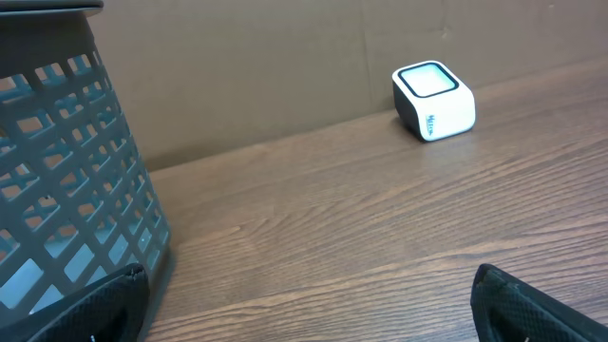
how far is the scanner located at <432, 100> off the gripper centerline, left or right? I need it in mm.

Estimate: 189 mm right.

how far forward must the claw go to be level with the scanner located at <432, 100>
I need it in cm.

38.8 cm more.

